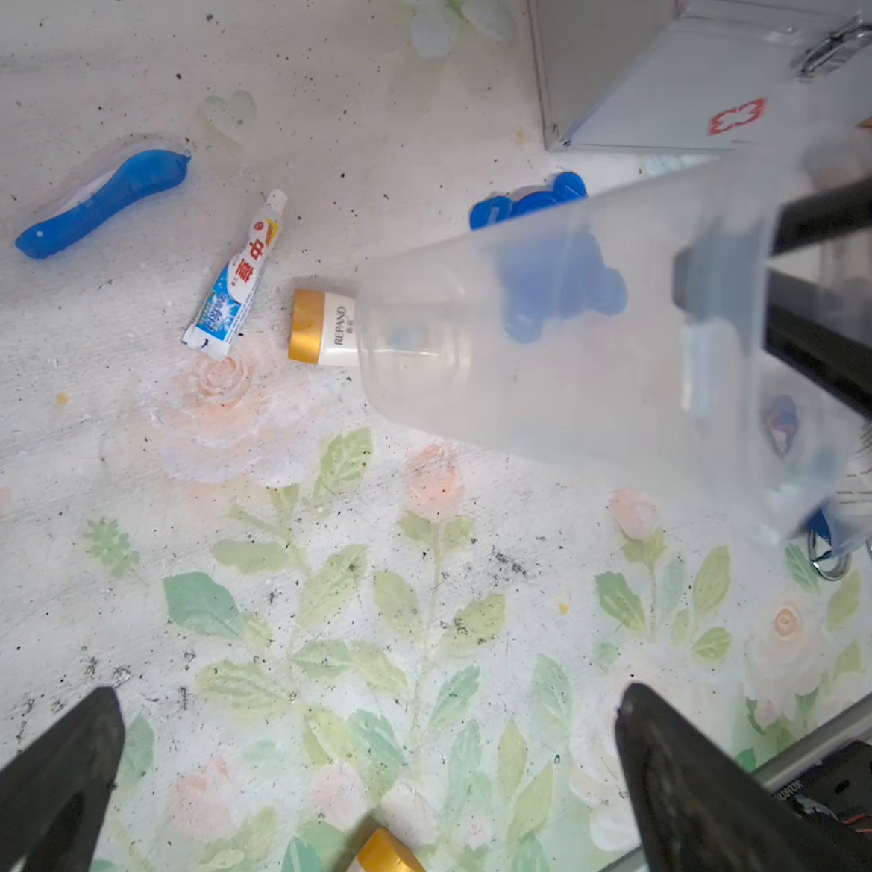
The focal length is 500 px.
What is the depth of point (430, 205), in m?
0.355
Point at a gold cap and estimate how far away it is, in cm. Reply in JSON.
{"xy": [309, 303], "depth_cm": 30.7}
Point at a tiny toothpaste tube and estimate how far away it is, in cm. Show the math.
Position in the image: (224, 309)
Opposite edges: (202, 351), (282, 192)
Apparent span = sqrt((282 - 202)^2 + (351 - 192)^2) = 178 px
Physical span: about 10.5 cm
Depth = focal length * physical span / apparent span = 500 * 10.5 / 178 = 29.5 cm
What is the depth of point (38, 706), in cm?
27.5
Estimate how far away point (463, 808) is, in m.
0.330
